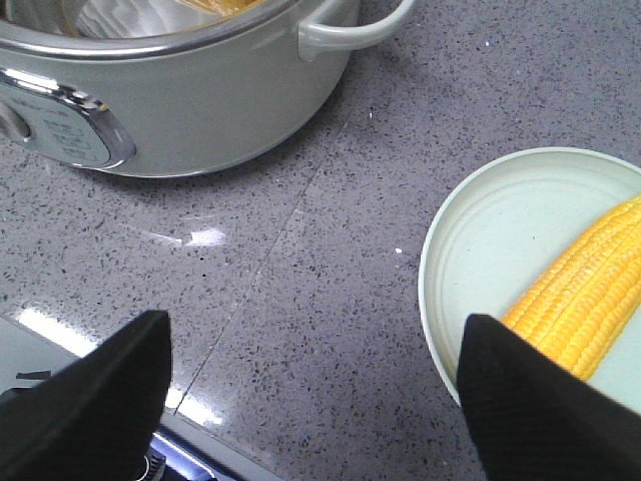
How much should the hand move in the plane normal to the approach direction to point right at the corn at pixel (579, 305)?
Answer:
14.2 centimetres to the right, 6.7 centimetres down
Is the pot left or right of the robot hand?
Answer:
left
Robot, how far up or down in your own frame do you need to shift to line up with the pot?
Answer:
4.9 centimetres up
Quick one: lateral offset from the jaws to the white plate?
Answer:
12.8 centimetres to the right
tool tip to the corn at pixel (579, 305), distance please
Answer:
20.7 centimetres
